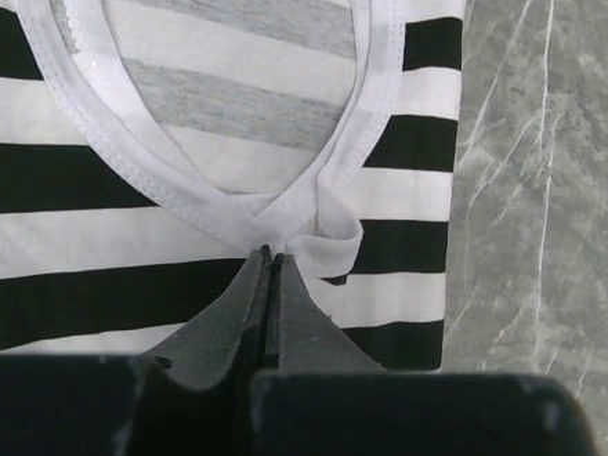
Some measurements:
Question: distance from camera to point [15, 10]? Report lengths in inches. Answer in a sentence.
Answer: Seen from the camera, point [15, 10] lies at a depth of 5.9 inches.

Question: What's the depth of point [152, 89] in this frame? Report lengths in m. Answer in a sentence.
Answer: Measured from the camera, point [152, 89] is 0.174 meters away.

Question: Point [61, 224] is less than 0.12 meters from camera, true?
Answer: Nope

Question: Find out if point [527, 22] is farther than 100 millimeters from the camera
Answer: Yep

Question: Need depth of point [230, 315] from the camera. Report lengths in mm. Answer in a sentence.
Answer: The z-distance from the camera to point [230, 315] is 98 millimeters.

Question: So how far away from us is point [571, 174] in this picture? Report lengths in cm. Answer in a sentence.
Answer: The camera sees point [571, 174] at a depth of 26.4 centimeters.

